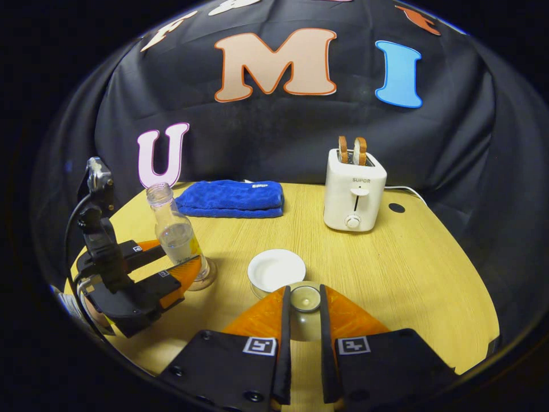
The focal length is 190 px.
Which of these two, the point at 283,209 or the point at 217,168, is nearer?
the point at 283,209

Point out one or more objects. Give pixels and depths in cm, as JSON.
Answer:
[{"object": "cup", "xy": [275, 269], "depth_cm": 26.8}, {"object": "teacup lid", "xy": [305, 298], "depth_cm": 12.3}]

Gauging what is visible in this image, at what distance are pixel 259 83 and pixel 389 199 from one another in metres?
0.60

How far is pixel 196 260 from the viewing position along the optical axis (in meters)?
0.25

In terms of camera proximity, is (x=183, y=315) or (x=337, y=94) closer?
(x=183, y=315)

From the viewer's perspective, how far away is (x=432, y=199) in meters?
0.53

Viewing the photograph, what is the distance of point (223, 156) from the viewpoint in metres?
0.66

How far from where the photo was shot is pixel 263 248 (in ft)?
1.26

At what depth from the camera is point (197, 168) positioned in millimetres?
705

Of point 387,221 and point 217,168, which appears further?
point 217,168

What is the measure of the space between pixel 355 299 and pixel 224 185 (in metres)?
0.55

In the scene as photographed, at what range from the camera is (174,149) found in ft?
2.05

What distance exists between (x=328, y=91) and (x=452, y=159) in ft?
1.71

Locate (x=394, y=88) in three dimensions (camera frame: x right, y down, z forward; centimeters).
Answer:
(33.8, -42.2, 35.6)

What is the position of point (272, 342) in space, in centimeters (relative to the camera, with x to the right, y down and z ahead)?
(-0.5, 7.4, 6.5)

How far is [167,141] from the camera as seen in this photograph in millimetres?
623

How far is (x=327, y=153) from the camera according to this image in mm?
567

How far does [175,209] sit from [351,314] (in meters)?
0.26
